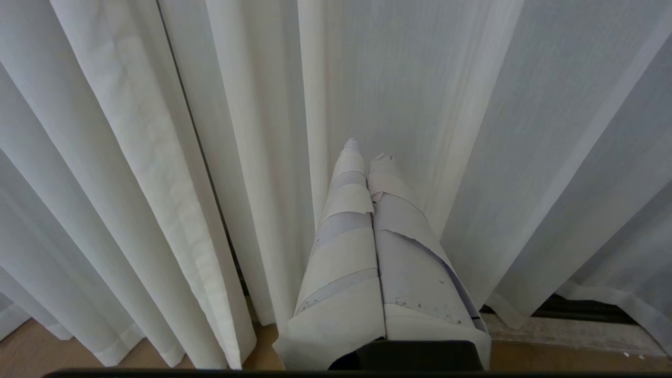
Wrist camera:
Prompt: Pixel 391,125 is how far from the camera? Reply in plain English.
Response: The z-distance from the camera to pixel 391,125 is 57.4 cm.

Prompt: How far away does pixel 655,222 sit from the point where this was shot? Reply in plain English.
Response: The camera sees pixel 655,222 at a depth of 76.0 cm.

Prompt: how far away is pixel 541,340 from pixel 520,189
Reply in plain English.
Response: As the crow flies, pixel 520,189 to pixel 541,340 is 55.6 cm.

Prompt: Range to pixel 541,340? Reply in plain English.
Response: The camera sees pixel 541,340 at a depth of 93.4 cm.

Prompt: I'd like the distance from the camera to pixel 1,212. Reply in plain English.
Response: Measured from the camera, pixel 1,212 is 63.0 cm away.

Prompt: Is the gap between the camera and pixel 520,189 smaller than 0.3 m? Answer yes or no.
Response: No.

